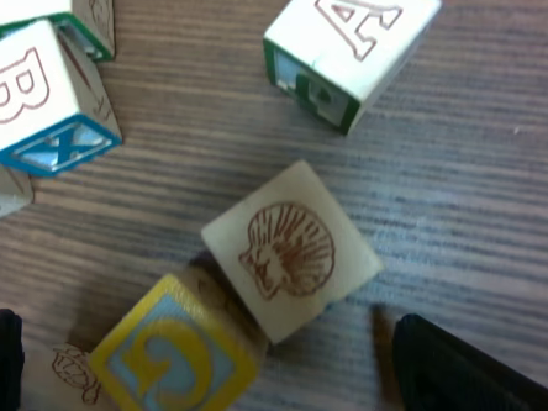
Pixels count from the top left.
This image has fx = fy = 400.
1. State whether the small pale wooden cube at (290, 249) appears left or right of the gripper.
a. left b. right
b
